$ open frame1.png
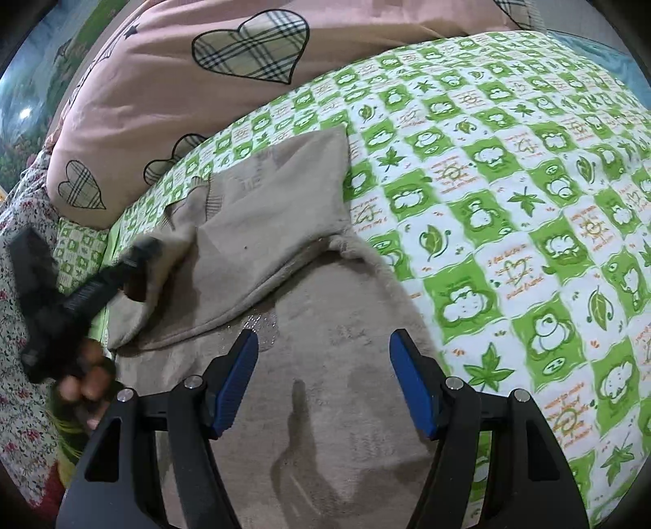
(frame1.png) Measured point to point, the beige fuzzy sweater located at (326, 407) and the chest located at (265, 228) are 17 centimetres apart.
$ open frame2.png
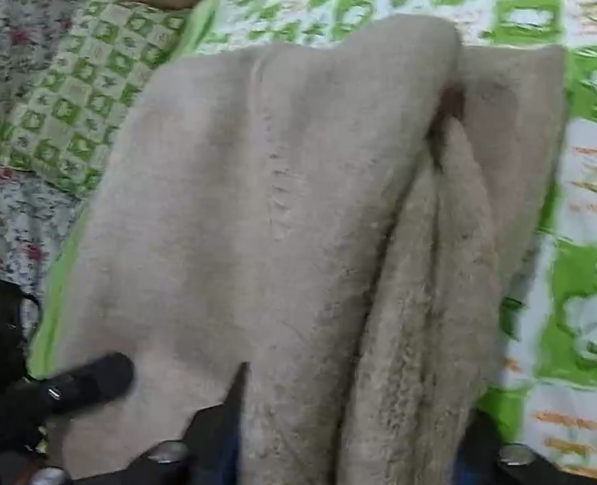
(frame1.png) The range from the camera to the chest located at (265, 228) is 24 centimetres.
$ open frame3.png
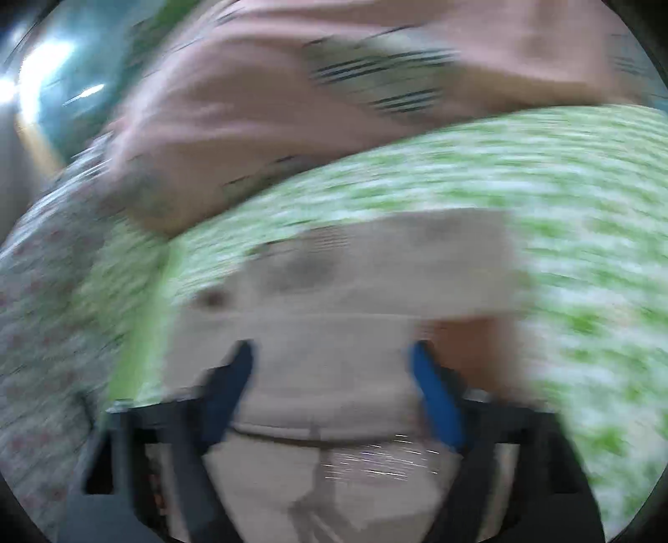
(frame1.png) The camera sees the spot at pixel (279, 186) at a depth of 26 centimetres.
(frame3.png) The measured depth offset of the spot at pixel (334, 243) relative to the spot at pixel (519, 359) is 14 centimetres.
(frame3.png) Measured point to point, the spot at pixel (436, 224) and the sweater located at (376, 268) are 7 centimetres apart.
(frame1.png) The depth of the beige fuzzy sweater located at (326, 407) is 14 centimetres.
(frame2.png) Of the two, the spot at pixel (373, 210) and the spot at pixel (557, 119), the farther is the spot at pixel (557, 119).
